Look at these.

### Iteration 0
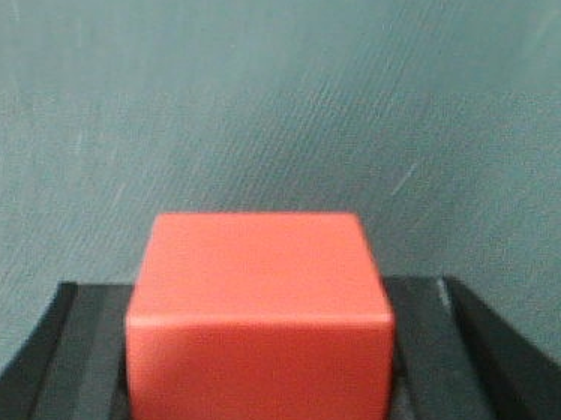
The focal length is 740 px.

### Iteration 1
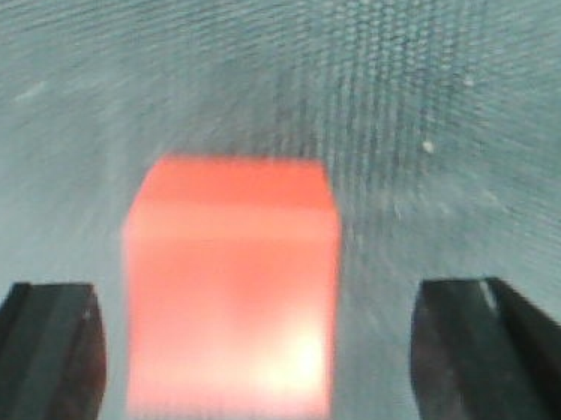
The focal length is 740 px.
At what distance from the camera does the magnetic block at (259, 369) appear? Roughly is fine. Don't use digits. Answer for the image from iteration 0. four inches
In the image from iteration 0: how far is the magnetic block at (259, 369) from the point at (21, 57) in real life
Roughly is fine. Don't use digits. nine inches
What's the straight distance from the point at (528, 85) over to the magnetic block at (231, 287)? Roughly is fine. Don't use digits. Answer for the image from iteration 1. three inches
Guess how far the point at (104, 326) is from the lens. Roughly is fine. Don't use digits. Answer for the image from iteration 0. four inches
